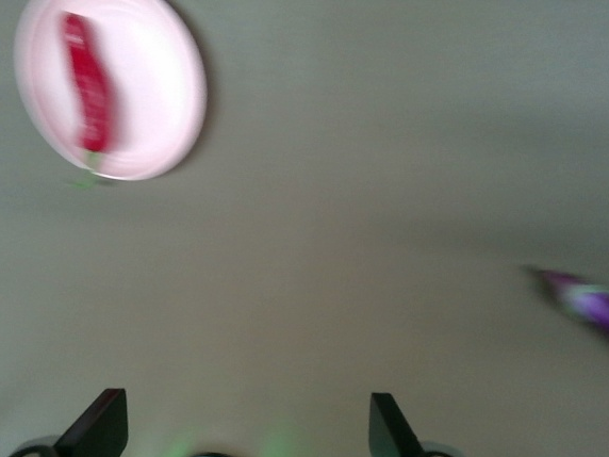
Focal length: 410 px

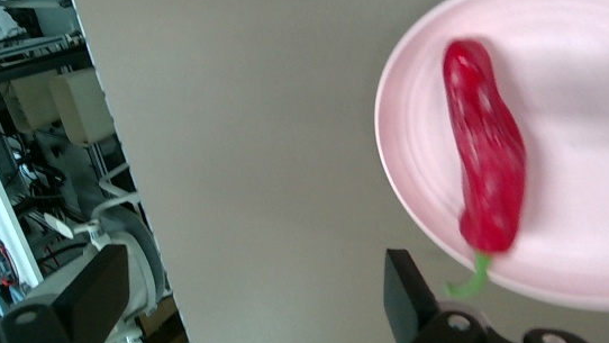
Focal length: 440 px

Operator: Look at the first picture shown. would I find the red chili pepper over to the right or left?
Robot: Left
